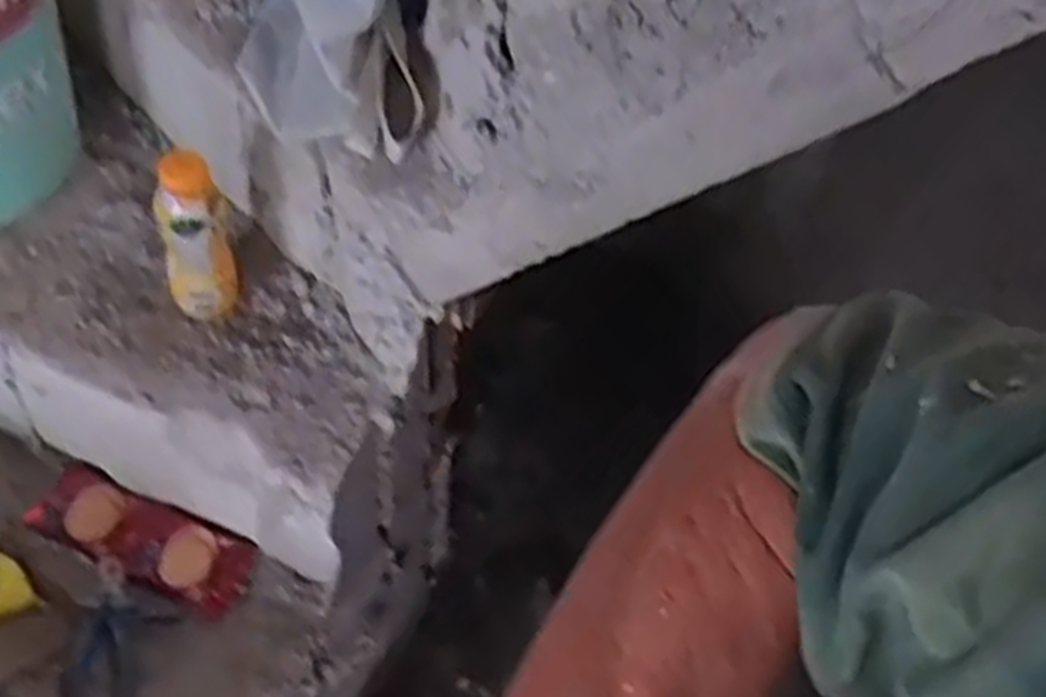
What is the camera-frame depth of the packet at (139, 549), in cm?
110.5
